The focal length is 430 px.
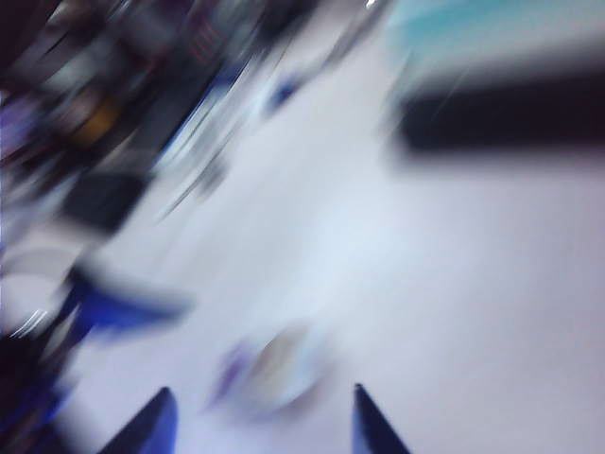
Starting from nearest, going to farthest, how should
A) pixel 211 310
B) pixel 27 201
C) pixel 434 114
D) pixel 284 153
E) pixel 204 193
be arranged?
pixel 434 114
pixel 211 310
pixel 284 153
pixel 204 193
pixel 27 201

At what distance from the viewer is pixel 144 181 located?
752 millimetres

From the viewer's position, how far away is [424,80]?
12.51 inches

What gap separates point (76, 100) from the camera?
1012 millimetres

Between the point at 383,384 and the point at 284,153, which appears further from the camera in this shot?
the point at 284,153

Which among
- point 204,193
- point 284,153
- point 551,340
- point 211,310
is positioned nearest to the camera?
point 551,340

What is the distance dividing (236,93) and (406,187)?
427 millimetres

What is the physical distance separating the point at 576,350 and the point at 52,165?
4.321ft

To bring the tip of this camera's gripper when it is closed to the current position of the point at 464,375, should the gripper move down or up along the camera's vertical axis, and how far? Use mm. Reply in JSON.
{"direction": "down", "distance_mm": 48}

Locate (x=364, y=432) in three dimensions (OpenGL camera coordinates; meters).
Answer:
(0.011, -0.040, -0.084)

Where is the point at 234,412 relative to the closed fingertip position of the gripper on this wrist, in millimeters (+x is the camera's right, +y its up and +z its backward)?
(-49, -110, -244)

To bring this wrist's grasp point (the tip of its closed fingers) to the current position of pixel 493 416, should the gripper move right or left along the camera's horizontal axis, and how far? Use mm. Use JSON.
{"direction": "right", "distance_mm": 106}

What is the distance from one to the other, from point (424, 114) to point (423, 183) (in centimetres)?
5.3

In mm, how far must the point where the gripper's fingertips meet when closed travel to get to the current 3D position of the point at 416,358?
195

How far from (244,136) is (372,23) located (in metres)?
0.223

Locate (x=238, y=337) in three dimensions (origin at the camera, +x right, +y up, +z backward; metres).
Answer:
(-0.062, -0.100, -0.386)

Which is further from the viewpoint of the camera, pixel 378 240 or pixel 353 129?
pixel 353 129

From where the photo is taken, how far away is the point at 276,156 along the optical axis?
51.5cm

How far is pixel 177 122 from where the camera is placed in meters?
0.825

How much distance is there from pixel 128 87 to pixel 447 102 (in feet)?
3.041

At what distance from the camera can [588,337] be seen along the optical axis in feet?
0.712

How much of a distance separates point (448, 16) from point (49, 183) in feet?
4.370

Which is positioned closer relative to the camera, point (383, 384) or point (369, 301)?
point (383, 384)

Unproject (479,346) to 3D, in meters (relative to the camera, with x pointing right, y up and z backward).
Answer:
(0.099, -0.070, -0.248)

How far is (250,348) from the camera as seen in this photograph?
368 mm

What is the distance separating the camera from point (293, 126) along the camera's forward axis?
526 millimetres

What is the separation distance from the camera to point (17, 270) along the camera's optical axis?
103.8 centimetres
